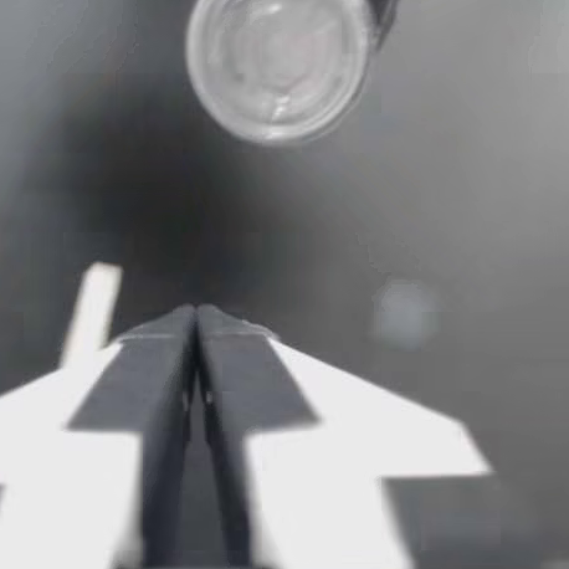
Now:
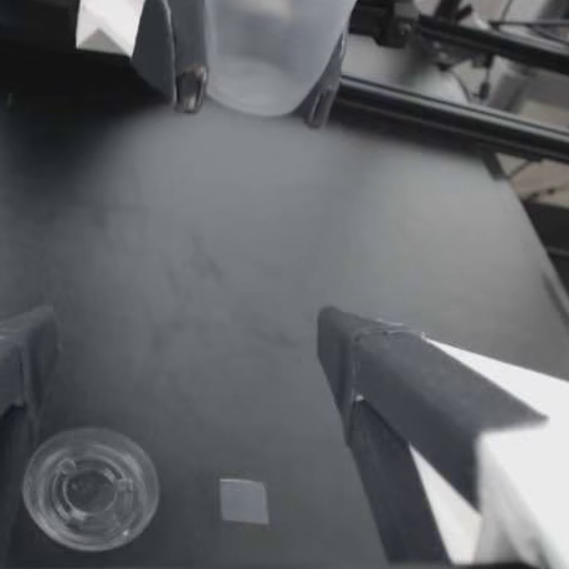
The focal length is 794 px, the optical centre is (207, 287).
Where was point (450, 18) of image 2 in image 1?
out of view
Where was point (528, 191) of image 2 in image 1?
out of view
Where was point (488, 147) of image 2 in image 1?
out of view
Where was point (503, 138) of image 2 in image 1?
out of view
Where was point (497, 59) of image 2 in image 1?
out of view
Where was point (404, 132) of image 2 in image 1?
out of view
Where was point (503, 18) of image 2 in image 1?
out of view
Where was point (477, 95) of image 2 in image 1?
out of view
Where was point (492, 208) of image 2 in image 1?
out of view
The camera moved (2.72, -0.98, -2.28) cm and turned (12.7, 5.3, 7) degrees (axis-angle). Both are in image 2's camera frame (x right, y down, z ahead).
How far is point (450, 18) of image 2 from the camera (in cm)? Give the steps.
Same point in image 1: out of view, so can't triangulate
Depth by eye ~ 69.9 cm
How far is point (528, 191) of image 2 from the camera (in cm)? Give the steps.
Same point in image 1: out of view, so can't triangulate
Depth by eye ~ 59.4 cm
